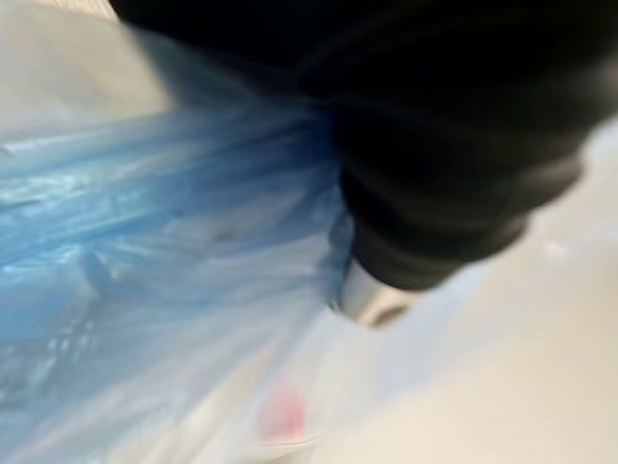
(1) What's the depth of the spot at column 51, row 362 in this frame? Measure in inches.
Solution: 4.4 in or so.
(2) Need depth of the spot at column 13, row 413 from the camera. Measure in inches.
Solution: Maybe 4.1 in.
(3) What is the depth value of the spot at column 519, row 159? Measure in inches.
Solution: I'd say 2.7 in.
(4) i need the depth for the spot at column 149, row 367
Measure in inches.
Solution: About 5.2 in.
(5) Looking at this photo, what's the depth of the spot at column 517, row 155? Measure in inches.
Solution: Depth: 2.6 in.
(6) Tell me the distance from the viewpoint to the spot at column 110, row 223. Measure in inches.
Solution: Approximately 4.5 in.
